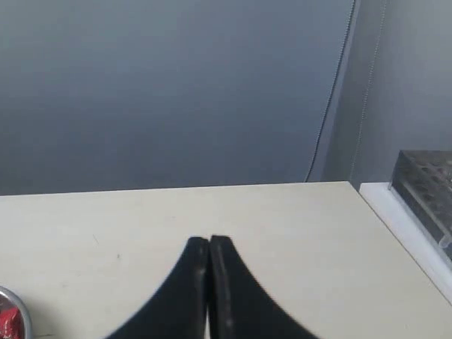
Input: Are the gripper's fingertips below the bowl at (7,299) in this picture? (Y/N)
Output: N.
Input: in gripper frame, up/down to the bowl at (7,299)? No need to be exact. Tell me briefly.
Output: Approximately 23 centimeters down.
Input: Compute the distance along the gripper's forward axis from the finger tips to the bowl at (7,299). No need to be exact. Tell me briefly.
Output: I'd say 26 centimeters.
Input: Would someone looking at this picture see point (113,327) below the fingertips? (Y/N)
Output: Y.
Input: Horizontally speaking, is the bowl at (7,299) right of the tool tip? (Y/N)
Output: N.
